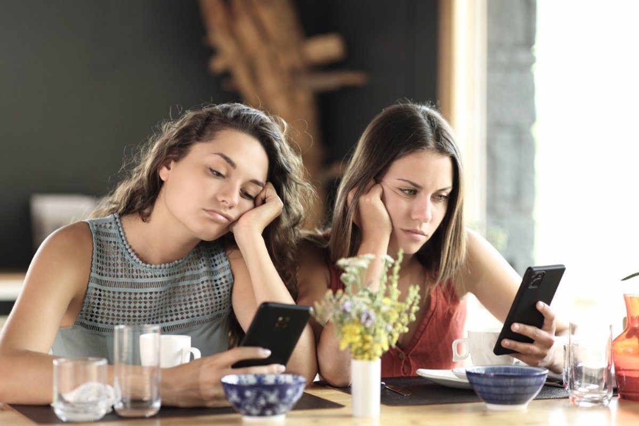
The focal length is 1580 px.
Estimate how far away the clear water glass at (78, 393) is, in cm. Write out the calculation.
Opposite edges: (82, 358), (82, 422)
Real size ≈ 9.2 cm
Size in pixels = 422 - 358 = 64 px
Depth = focal length · real size / size in pixels = 1580 · 9.2 / 64 = 227.1 cm
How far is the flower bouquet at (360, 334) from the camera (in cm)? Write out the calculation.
Opposite edges: (403, 256), (351, 395)
Real size ≈ 22.0 cm
Size in pixels = √((403 - 351)² + (395 - 256)²) = 148 px
Depth = focal length · real size / size in pixels = 1580 · 22.0 / 148 = 234.9 cm
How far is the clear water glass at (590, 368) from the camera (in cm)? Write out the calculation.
Opposite edges: (588, 321), (590, 406)
Real size ≈ 13.3 cm
Size in pixels = √((590 - 588)² + (406 - 321)²) = 85 px
Depth = focal length · real size / size in pixels = 1580 · 13.3 / 85 = 247.2 cm
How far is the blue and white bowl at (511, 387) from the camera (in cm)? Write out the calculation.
Opposite edges: (466, 375), (547, 375)
Real size ≈ 12.4 cm
Size in pixels = 547 - 466 = 81 px
Depth = focal length · real size / size in pixels = 1580 · 12.4 / 81 = 241.9 cm
